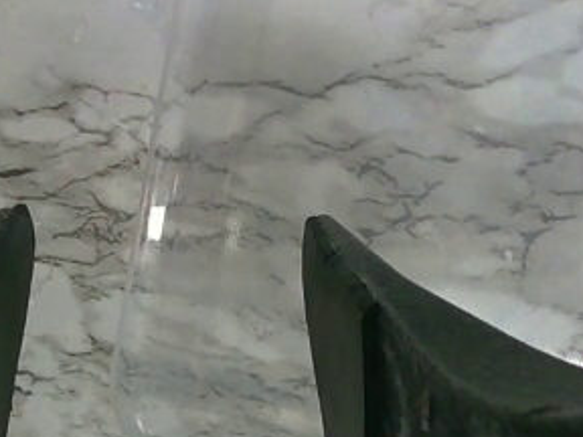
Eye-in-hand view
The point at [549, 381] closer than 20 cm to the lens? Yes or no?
yes
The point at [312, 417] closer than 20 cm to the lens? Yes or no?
no
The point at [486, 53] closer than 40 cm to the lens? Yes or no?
yes
